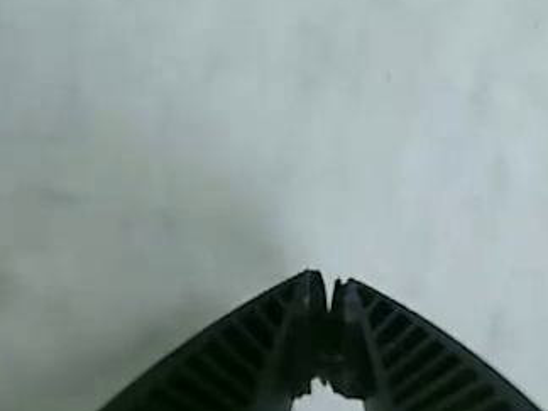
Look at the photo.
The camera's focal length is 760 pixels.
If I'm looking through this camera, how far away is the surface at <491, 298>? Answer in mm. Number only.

156

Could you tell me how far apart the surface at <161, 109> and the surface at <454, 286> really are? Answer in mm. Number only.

68

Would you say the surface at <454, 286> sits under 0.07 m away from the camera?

Nope

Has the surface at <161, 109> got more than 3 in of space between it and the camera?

Yep

